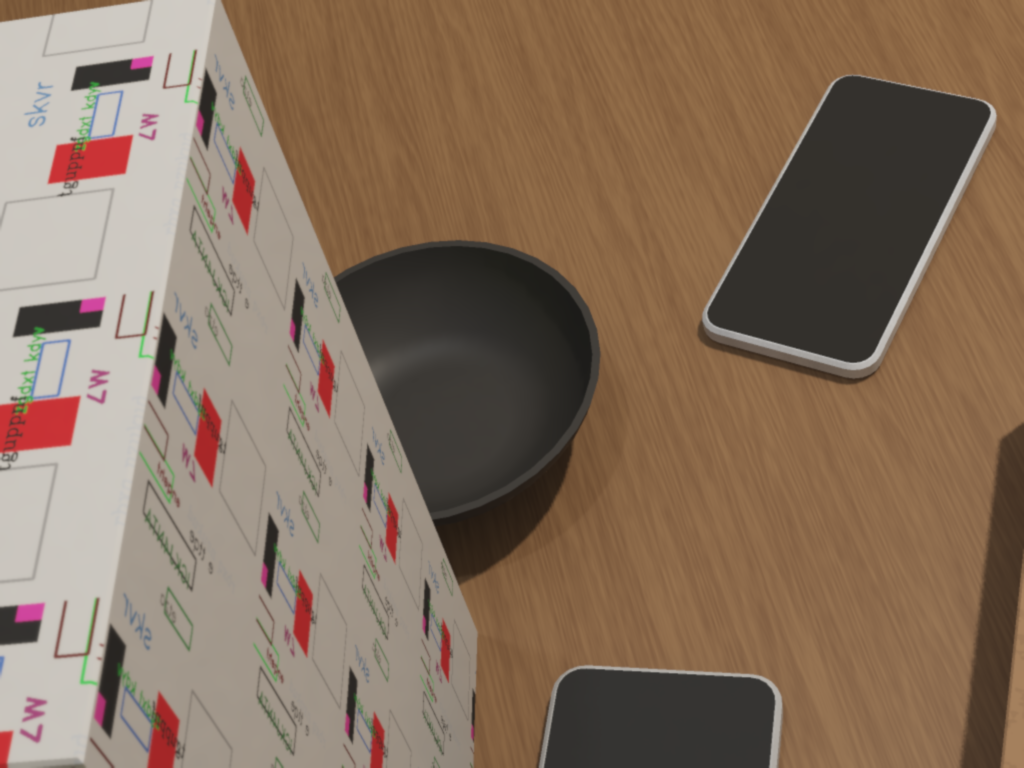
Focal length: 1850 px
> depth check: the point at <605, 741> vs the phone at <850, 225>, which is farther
phone at <850, 225>
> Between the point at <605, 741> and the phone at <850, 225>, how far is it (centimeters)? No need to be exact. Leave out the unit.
24
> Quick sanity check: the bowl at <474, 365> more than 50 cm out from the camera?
Yes.
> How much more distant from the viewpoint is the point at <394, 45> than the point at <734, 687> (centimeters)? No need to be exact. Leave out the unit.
24
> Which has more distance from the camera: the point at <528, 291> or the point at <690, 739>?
point at <528, 291>
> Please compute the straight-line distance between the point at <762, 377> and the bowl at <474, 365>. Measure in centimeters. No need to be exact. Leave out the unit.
11
